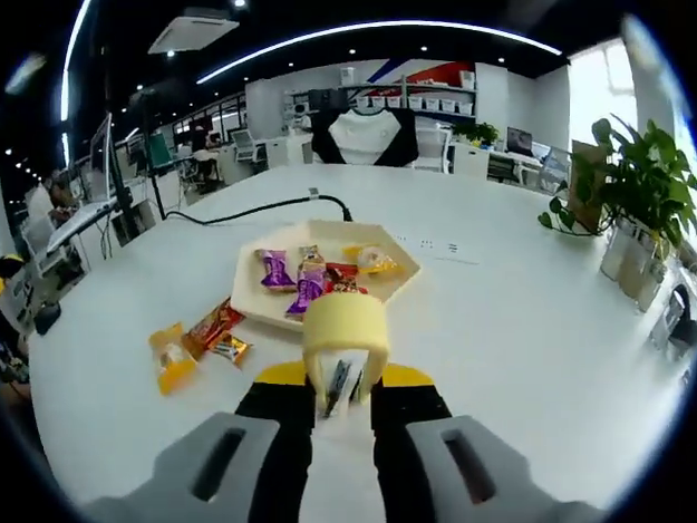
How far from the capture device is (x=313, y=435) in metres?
0.131

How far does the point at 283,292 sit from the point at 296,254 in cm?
7.9

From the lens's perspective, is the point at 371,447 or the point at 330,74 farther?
the point at 330,74

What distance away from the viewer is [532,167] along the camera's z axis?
1790 millimetres

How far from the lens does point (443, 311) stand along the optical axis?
9.07 inches

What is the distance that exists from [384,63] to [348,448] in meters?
5.645

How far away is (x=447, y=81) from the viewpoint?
10.704ft

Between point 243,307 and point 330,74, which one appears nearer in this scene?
point 243,307

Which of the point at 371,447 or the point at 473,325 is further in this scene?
the point at 473,325

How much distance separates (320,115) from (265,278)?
3.238 ft

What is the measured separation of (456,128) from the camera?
8.155ft

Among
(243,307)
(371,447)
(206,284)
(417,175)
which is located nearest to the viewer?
(371,447)

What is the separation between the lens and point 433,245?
13.47 inches

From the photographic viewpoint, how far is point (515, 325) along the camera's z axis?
0.201 m

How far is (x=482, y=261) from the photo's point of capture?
30.3 cm

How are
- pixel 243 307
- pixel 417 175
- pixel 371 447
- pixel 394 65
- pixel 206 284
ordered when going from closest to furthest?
pixel 371 447 → pixel 243 307 → pixel 206 284 → pixel 417 175 → pixel 394 65

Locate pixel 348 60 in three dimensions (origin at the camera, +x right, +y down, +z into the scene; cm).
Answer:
(2.9, -441.2, 375.5)

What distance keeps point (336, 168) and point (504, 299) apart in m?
0.754

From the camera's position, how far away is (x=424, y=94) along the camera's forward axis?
3.540 metres

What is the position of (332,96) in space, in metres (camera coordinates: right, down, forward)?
(-0.242, -2.695, 3.140)

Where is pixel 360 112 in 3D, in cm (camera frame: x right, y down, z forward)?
(5.9, -67.4, 90.5)

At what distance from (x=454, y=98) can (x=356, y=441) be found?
16.320ft

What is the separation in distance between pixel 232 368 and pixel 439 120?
4.791m
